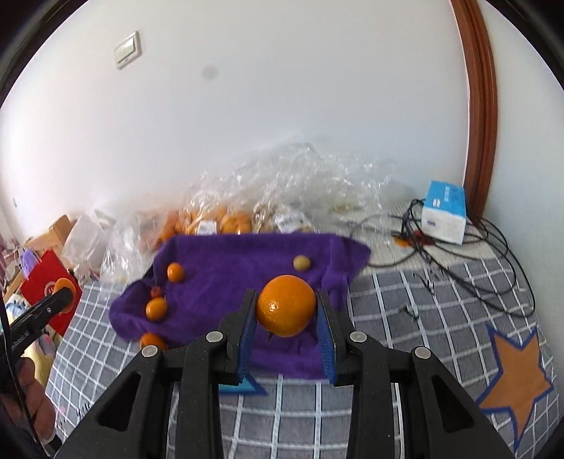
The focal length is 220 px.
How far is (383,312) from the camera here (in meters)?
0.247

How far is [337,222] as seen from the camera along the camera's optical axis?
39.3 centimetres

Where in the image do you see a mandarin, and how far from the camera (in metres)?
[286,305], 0.102 metres

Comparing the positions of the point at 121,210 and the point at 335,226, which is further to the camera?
the point at 121,210

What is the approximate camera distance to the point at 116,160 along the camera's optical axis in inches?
18.31

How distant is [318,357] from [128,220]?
19.69 inches

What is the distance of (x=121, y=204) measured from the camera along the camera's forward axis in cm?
55.7

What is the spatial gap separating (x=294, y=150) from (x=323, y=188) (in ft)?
0.341

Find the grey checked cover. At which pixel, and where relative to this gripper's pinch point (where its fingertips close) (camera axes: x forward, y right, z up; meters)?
(423, 318), offset (0.090, 0.171, -0.061)

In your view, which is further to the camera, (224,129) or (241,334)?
(224,129)

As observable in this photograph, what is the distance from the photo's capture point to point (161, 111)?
387mm

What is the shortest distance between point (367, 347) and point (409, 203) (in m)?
0.464

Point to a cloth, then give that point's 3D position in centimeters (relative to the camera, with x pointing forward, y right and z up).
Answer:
(202, 300), at (31.0, -12.9, -9.3)

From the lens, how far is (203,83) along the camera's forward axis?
0.351 m

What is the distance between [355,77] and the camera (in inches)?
12.75

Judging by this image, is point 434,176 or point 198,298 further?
point 434,176

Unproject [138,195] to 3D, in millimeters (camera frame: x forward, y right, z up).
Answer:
(530, -442, 135)

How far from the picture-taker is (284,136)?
41.6 cm

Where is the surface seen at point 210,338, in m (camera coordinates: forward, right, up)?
(0.076, -0.029, -0.038)

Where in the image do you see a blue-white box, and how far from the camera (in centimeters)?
[445, 212], 29.8 centimeters

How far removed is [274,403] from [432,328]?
20.5 centimetres
